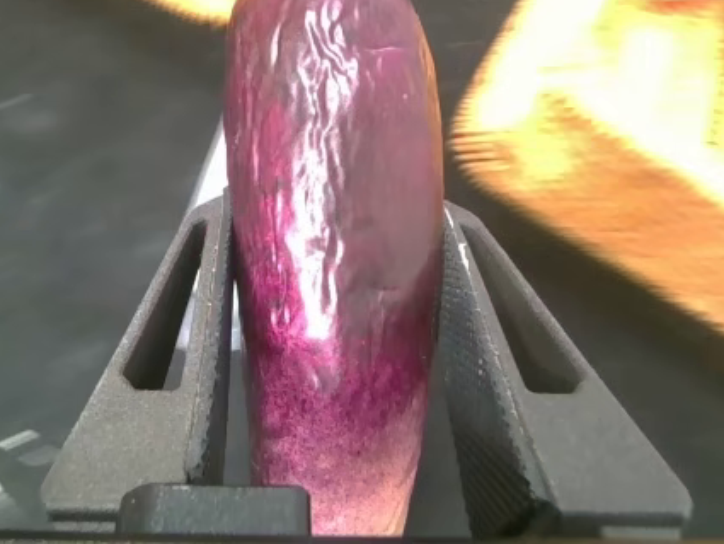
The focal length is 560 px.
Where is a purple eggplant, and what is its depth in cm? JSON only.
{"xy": [333, 222], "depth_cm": 9.6}
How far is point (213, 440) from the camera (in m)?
0.082
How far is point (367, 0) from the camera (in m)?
0.099
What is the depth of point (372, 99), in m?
0.097
